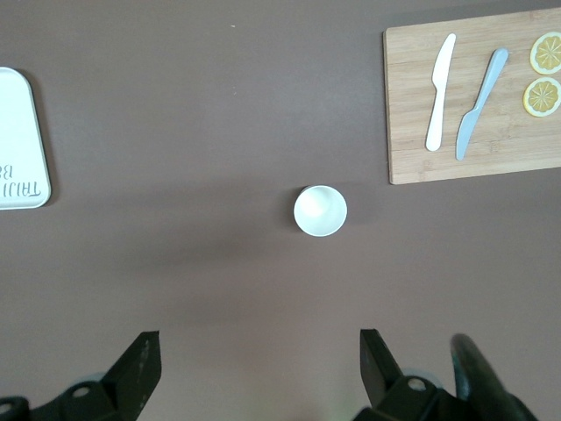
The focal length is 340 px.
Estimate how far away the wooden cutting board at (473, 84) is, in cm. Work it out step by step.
Physical size ≈ 24.0 cm
Opposite edges: (467, 18), (483, 174)
Size in the image = sqrt((483 - 467)^2 + (174 - 18)^2) = 157 px
Depth = focal length * physical size / size in the image = 340 * 24.0 / 157 = 52.0 cm
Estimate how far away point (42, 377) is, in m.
0.64
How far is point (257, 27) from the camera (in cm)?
51.6
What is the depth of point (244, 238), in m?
0.58
